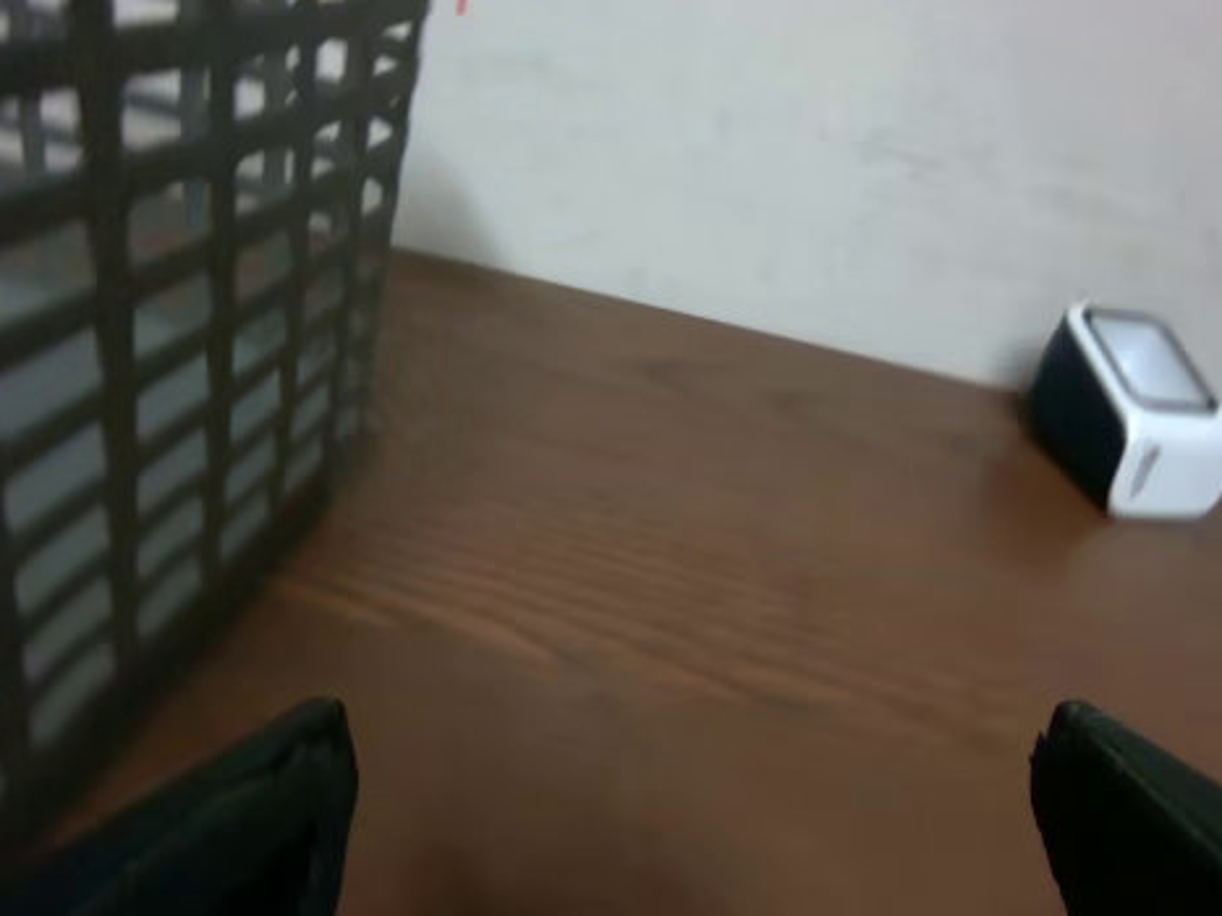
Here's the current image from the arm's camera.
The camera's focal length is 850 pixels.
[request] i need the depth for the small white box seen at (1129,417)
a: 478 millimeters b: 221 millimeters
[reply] a: 478 millimeters
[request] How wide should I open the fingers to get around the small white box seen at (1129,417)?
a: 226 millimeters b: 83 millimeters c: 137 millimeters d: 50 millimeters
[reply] c: 137 millimeters
